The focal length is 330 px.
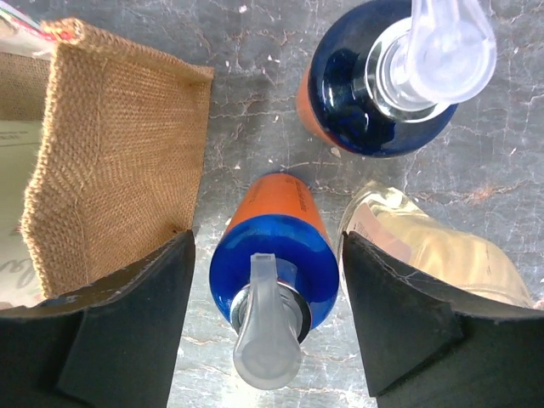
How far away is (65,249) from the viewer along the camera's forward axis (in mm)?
129

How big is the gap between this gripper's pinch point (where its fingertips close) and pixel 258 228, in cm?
1.7

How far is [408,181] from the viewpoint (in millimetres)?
259

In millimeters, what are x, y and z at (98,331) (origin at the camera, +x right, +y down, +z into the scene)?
(-35, 25, 66)

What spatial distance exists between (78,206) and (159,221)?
0.326ft

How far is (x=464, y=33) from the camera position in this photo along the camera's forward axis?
73 millimetres

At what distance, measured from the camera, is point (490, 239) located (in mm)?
268

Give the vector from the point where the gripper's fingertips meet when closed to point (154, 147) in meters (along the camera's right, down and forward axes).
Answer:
(-0.061, -0.048, 0.028)

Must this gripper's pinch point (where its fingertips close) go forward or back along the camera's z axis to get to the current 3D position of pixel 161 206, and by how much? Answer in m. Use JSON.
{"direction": "forward", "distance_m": 0.079}

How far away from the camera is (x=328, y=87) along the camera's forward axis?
11.5 centimetres

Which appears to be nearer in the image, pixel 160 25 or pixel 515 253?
pixel 160 25

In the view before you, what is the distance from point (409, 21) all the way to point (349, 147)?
47 mm

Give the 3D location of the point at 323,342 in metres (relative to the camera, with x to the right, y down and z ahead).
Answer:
(0.046, 0.123, 0.296)

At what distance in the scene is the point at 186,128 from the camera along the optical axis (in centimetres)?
21.6

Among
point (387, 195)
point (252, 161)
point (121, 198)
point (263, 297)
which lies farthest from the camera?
point (252, 161)

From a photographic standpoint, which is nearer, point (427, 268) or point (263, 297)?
point (263, 297)

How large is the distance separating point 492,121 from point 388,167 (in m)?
0.083

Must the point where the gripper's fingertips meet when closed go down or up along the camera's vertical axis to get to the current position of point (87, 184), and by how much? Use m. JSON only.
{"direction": "up", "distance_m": 0.025}

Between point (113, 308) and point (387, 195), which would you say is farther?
point (387, 195)

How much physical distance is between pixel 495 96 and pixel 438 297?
230mm

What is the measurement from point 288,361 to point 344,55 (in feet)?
0.318

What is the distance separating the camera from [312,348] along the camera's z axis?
0.975 ft

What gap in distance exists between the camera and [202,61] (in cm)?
24.3

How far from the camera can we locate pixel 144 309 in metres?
0.090

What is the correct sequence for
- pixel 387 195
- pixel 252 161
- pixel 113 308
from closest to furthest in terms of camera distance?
pixel 113 308 < pixel 387 195 < pixel 252 161

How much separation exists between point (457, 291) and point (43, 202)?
0.133 meters

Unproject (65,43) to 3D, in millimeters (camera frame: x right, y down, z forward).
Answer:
(-63, -49, 99)
